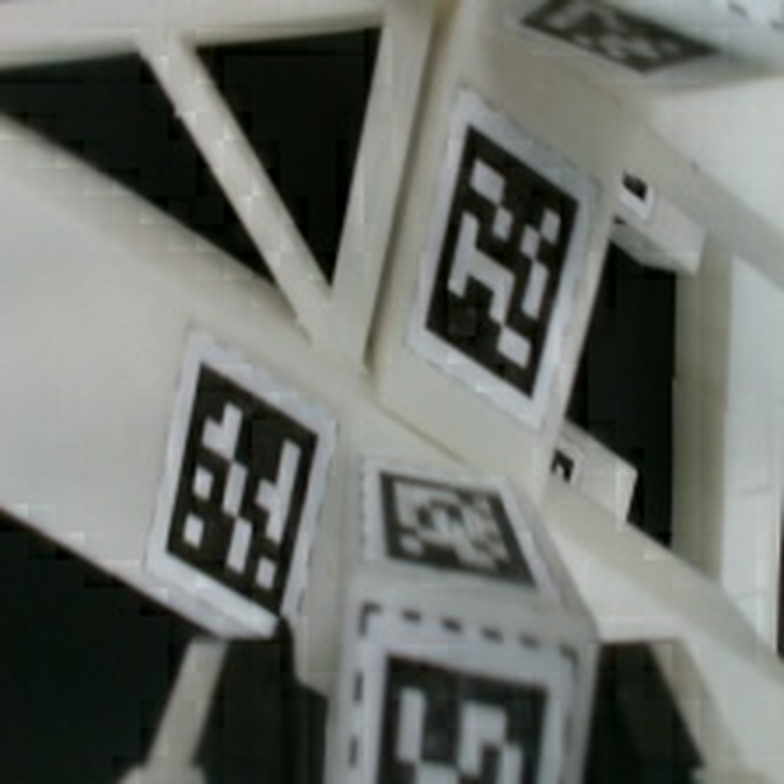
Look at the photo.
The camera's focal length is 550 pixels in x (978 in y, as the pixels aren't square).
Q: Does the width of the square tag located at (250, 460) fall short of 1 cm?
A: nope
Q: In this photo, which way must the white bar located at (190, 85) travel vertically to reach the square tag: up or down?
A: down
